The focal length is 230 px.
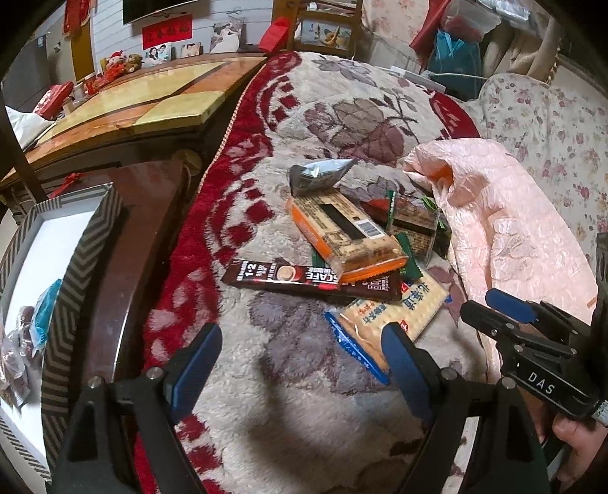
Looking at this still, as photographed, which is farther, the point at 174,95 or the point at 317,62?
the point at 174,95

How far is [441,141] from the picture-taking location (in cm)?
30.0

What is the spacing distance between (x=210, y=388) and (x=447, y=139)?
503mm

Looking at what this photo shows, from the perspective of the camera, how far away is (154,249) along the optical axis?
196 mm

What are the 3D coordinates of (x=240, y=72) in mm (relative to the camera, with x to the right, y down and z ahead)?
(-194, -610, 549)

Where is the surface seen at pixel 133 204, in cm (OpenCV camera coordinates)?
(-20.1, -7.0, 22.1)

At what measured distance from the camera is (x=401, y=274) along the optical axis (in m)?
0.18

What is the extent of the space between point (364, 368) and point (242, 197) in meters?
0.21

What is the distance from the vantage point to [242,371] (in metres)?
0.15

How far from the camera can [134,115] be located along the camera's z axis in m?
0.35

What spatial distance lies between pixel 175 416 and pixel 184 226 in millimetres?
220

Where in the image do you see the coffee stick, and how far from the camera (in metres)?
[304,277], 0.183 metres

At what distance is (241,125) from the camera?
334 mm

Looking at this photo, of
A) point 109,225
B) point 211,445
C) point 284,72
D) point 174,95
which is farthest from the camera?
point 174,95

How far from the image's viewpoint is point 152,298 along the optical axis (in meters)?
0.18

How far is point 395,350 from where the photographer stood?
9.7cm

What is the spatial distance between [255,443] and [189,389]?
0.10m

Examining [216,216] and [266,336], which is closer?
[266,336]
